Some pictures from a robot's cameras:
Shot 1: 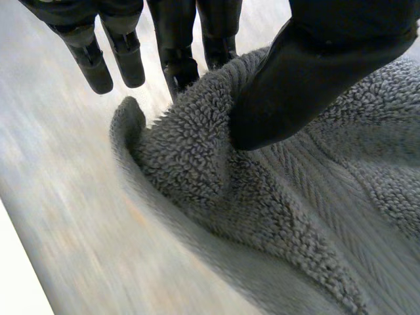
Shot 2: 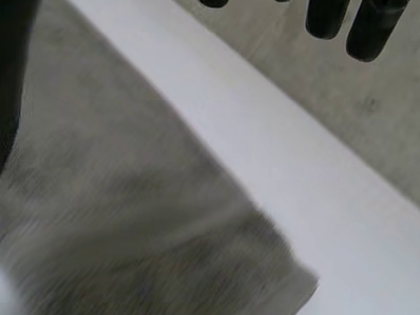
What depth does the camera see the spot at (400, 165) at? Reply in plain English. Roughly 62.1 cm from the viewpoint.
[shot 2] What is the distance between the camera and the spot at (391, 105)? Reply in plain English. That's 61.3 cm.
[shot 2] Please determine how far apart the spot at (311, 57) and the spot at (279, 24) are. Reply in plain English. Around 7.8 cm.
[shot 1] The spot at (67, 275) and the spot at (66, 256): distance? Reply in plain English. Estimated: 3.5 cm.
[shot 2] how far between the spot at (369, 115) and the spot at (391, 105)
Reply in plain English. It comes to 3.6 cm.
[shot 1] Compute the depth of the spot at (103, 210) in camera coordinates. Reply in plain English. The depth is 51.2 cm.
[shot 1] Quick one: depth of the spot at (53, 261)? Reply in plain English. I'd say 48.8 cm.
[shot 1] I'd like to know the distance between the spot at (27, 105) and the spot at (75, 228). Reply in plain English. Just about 29.2 cm.
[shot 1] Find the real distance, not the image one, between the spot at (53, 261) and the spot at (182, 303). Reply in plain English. About 25.8 cm.
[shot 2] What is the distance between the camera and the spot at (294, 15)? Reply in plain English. Estimated at 66.7 cm.
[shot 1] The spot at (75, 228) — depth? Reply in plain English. Roughly 50.5 cm from the viewpoint.
